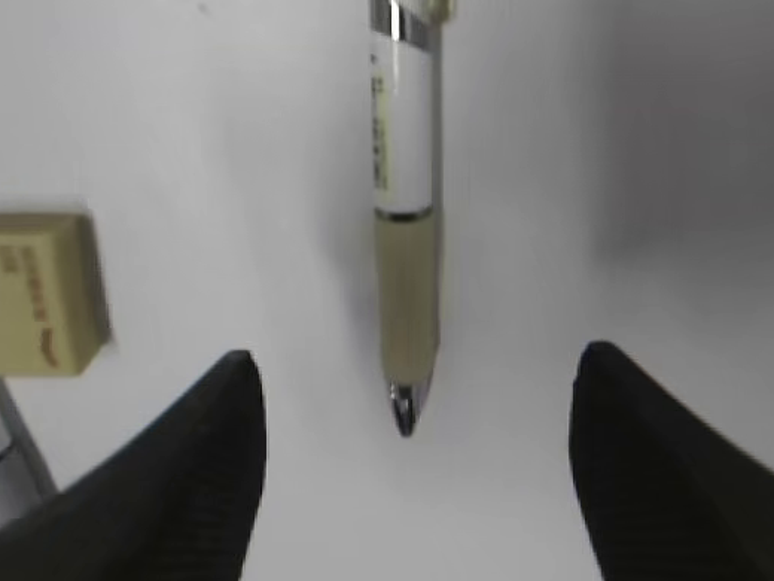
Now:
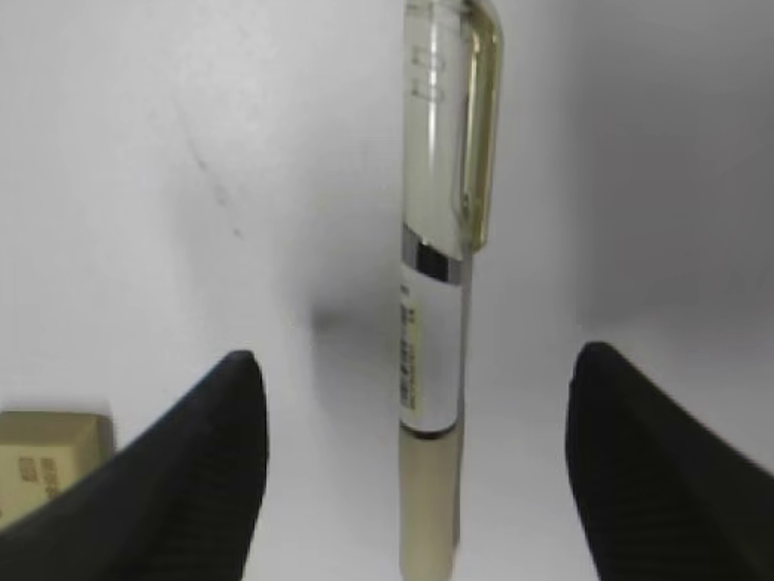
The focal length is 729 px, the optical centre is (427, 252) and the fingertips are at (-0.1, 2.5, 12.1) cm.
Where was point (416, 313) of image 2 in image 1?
[384, 83]
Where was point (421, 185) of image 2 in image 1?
out of view
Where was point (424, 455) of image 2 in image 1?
[400, 236]
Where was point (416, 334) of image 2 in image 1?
[385, 106]
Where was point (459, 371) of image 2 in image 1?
[433, 150]
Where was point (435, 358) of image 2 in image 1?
[406, 130]
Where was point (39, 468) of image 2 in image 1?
[20, 258]
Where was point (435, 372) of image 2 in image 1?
[406, 146]
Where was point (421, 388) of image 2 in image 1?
[393, 165]
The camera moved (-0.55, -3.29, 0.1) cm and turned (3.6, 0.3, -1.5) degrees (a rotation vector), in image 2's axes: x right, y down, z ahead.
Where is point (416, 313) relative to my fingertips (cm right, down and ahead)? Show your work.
In image 1: (384, 83)
Lens distortion: small
Without the rotation = (384, 83) rotated by (-3.6, -0.3, 1.5) degrees = (385, 129)
Shift in y = 129 − 313 = -184 px
Pixels from centre = 129 − 252 = -123 px
Depth = (focal length × move down − pixels from centre × move ahead) ÷ shift = (729 × (-3.29) − (-123) × 0.1) ÷ (-184) = (-2398.41 − (-12.3)) ÷ (-184) = -2386.11 ÷ (-184) = 13.0 cm
Right of the camera = (x − centre x) × depth ÷ focal length = (416 − 427) × 13.0 ÷ 729 = -0.2 cm
Down from the camera = (y − centre y) × depth ÷ focal length = (313 − 252) × 13.0 ÷ 729 = 1.1 cm
From the fingertips = (right, down, depth) − fingertips = (-0.2, 1.1, 13.0) − (-0.1, 2.5, 12.1) = (-0.1, -1.4, 0.9) cm
Between the fingers? maybe
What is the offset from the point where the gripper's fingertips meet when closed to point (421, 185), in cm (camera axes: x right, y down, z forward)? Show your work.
In image 1: out of view, so can't triangulate
Depth ≈ 12.2 cm
Right of the camera = (x − centre x) × depth ÷ focal length = (421 − 427) × 12.2 ÷ 729 = -0.1 cm
Down from the camera = (y − centre y) × depth ÷ focal length = (185 − 252) × 12.2 ÷ 729 = -1.1 cm
From the fingertips = (right, down, depth) − fingertips = (-0.1, -1.1, 12.2) − (-0.1, 2.5, 12.1) = (0.0, -3.6, 0.1) cm
Between the fingers? no
